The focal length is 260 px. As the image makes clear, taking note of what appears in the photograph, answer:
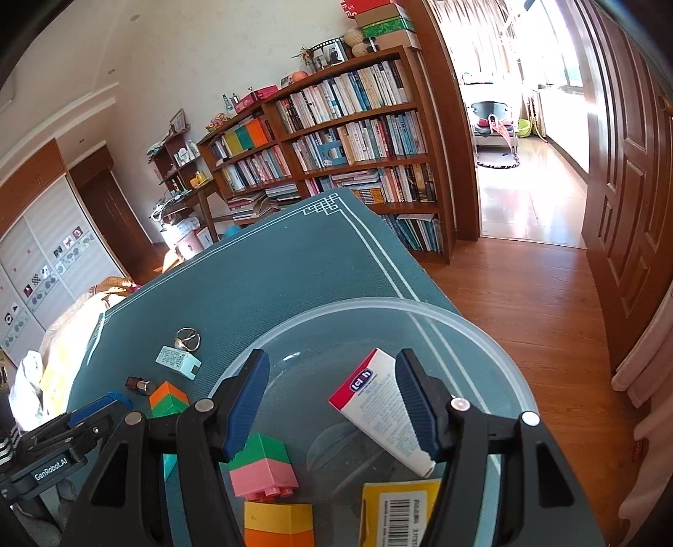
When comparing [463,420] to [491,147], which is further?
[491,147]

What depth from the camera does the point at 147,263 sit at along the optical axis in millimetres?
3572

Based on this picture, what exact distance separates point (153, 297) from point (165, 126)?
8.328ft

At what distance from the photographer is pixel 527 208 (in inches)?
56.06

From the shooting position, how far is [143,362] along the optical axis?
302 mm

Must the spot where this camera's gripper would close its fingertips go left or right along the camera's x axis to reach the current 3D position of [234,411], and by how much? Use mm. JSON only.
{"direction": "left", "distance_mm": 32}

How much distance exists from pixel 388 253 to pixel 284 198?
1450mm

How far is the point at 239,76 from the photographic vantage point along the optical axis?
47.54 inches

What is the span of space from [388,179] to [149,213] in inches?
160.08

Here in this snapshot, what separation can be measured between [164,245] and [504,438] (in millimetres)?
4759

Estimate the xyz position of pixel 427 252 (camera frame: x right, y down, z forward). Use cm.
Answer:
(53.5, -19.6, 137.0)

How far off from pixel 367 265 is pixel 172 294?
37.3 cm

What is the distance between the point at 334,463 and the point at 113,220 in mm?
5145

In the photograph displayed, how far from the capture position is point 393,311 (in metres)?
0.174

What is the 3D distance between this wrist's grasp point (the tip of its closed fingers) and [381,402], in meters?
0.039

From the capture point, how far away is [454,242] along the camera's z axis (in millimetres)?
1359

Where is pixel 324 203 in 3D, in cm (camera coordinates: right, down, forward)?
(-1.4, -15.9, 47.0)

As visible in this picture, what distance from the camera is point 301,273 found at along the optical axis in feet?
1.047

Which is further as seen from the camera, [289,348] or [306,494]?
[289,348]

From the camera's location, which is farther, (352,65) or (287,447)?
(352,65)

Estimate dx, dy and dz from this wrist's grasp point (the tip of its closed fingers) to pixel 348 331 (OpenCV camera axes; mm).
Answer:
(12, -2, 70)

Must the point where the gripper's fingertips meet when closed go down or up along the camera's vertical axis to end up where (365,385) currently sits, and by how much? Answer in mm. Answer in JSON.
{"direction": "down", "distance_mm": 21}

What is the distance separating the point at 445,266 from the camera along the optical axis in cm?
126.5

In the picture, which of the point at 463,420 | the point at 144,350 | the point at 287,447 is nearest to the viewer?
the point at 463,420

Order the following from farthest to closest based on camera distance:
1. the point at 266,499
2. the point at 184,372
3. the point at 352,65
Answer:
the point at 352,65
the point at 184,372
the point at 266,499

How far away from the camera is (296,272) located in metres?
0.324

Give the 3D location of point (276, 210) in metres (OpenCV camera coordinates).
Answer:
(-0.381, -0.534, 1.709)
